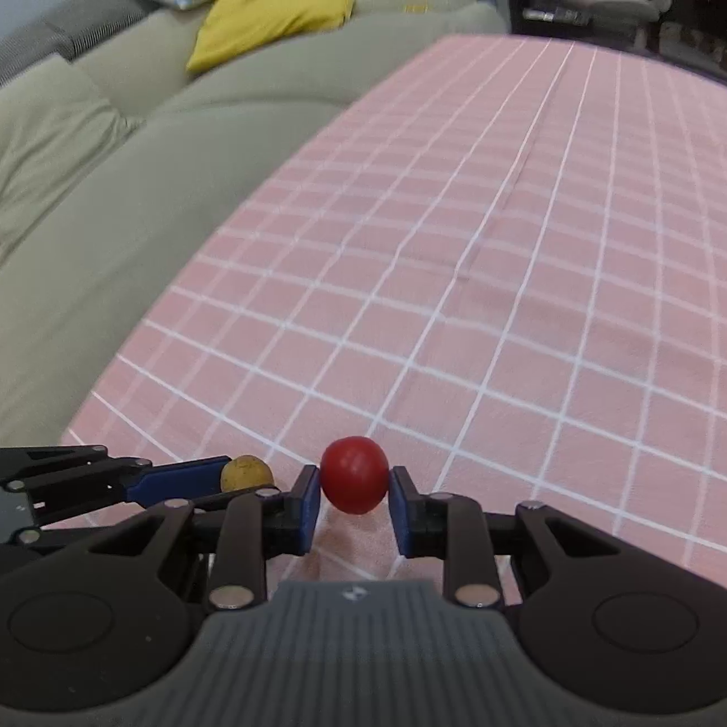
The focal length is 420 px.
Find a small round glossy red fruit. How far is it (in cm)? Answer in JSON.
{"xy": [354, 476], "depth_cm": 13.7}
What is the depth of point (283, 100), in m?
0.58
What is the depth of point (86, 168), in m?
0.62
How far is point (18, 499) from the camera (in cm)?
11.1
